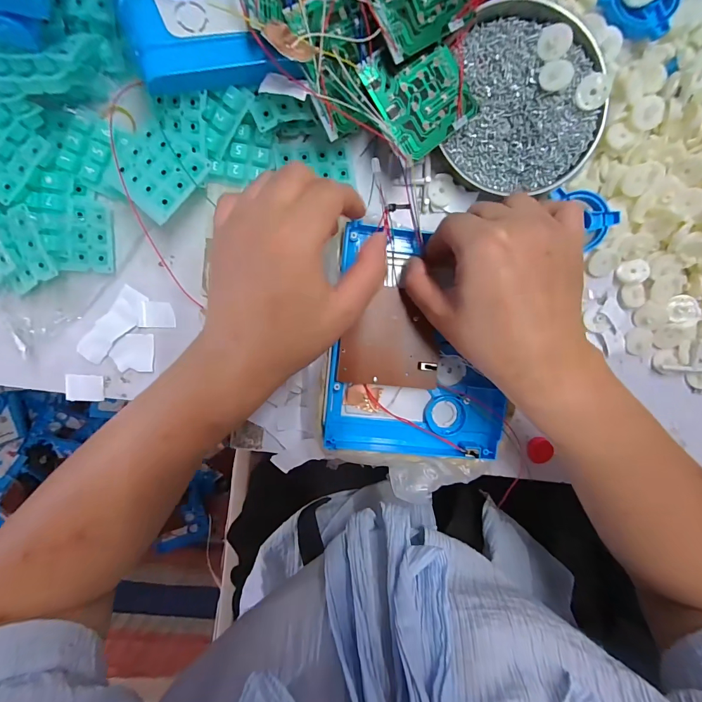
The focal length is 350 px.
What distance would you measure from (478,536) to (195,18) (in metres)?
0.46

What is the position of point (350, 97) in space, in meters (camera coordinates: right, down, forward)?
(-0.001, -0.174, 0.243)

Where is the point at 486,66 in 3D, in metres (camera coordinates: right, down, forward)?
(0.106, -0.222, 0.276)

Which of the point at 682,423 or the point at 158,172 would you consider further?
the point at 682,423

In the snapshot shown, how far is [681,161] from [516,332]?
23.5 centimetres

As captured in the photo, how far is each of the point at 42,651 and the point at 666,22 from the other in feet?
1.84

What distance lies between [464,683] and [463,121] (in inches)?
13.64

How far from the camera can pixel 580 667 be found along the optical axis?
192 mm

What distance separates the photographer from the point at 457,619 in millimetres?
203

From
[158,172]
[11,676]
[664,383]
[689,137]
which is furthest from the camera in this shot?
[664,383]

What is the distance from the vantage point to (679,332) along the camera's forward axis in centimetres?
30.1

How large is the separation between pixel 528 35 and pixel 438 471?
0.34m

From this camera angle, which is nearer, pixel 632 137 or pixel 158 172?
pixel 158 172

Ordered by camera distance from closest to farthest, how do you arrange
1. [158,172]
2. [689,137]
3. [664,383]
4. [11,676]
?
[11,676]
[158,172]
[689,137]
[664,383]

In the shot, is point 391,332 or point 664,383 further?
point 664,383

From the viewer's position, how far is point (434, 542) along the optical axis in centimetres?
26.9

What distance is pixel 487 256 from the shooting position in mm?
185

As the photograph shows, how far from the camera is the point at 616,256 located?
0.29 m

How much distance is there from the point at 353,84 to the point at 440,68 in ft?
0.22

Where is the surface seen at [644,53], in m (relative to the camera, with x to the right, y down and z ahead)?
(0.223, -0.226, 0.269)

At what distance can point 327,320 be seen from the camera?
0.20 m

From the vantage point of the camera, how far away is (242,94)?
238 mm

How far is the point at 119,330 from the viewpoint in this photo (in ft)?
0.89
